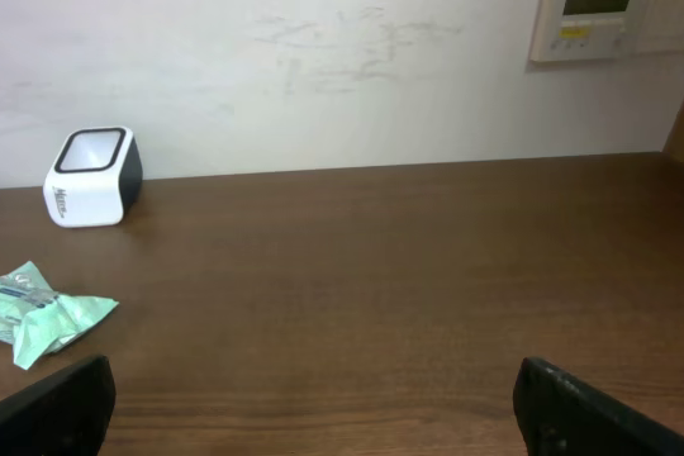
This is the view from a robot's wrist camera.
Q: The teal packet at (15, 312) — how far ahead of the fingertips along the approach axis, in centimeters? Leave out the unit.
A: 19.3
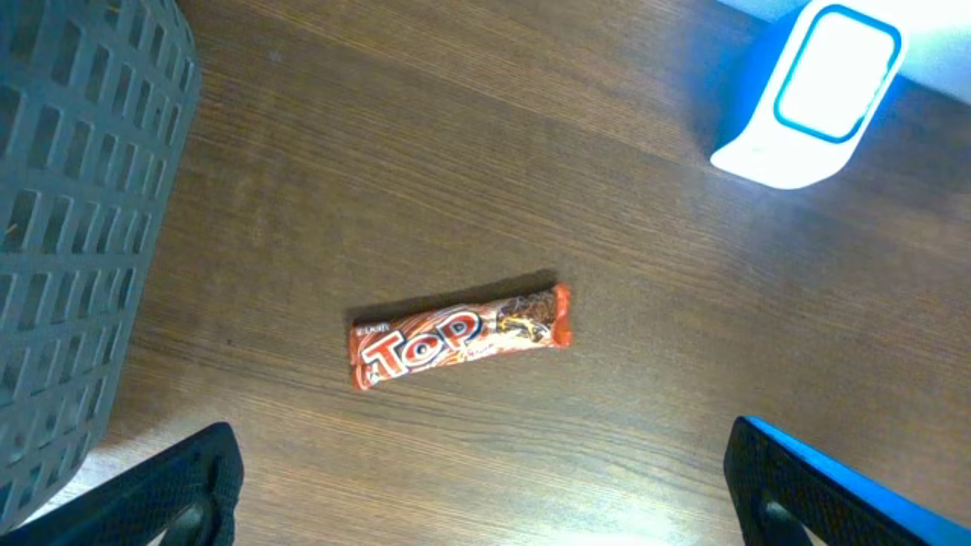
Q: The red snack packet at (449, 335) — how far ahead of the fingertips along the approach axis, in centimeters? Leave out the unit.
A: 25.1
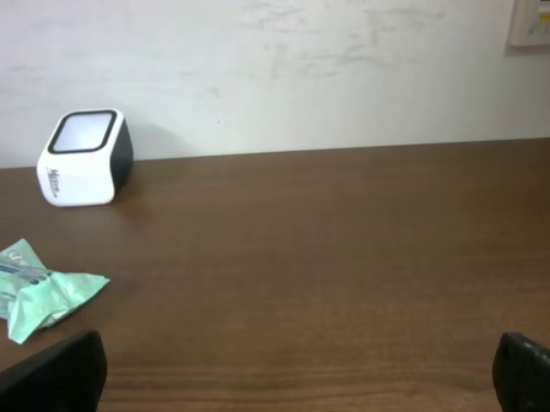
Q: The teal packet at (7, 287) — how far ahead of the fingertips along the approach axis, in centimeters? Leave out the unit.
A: 19.4
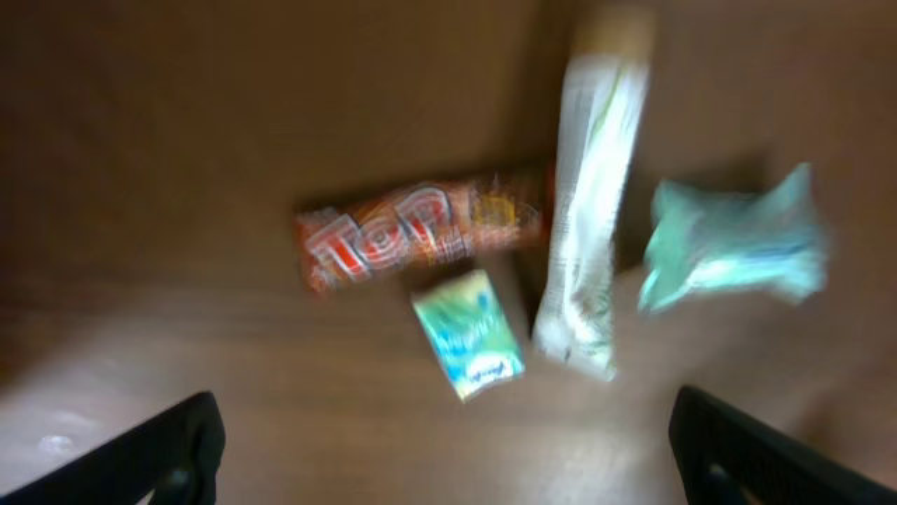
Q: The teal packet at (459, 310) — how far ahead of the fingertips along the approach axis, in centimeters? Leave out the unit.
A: 17.9
